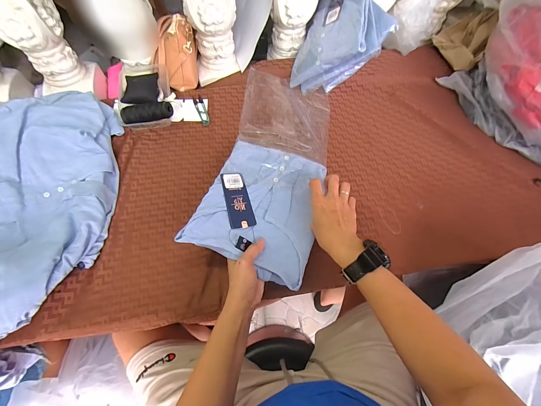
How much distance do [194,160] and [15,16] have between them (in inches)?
18.37

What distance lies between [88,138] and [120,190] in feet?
0.41

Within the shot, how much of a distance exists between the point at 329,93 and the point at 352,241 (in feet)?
1.52

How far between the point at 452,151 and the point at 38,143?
916mm

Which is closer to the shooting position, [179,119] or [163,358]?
[163,358]

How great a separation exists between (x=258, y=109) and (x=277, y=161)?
0.20 meters

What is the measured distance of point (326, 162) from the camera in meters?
0.58

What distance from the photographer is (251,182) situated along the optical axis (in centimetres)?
50.6

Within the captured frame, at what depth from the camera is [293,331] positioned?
3.295 ft

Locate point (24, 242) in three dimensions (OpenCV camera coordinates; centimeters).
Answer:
(-44.0, 7.0, 45.6)

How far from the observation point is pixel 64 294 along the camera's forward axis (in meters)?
0.44

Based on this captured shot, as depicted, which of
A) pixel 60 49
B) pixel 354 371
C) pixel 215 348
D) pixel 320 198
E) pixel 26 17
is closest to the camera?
pixel 215 348

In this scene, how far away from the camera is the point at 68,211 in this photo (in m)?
0.48

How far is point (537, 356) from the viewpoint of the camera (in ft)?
1.02

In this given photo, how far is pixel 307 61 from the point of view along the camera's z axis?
2.078ft

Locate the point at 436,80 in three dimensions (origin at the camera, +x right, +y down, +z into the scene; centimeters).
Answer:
(42.8, -31.8, 66.0)

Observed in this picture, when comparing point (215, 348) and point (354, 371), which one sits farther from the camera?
point (354, 371)

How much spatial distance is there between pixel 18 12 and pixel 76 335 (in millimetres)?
655

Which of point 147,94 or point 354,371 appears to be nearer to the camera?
point 354,371

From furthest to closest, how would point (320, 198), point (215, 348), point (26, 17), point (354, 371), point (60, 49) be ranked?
point (60, 49)
point (26, 17)
point (354, 371)
point (320, 198)
point (215, 348)

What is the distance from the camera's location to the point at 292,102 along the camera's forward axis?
2.157 feet

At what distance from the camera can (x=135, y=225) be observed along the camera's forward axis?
510 millimetres

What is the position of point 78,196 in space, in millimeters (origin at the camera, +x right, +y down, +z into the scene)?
(-366, -12, 487)
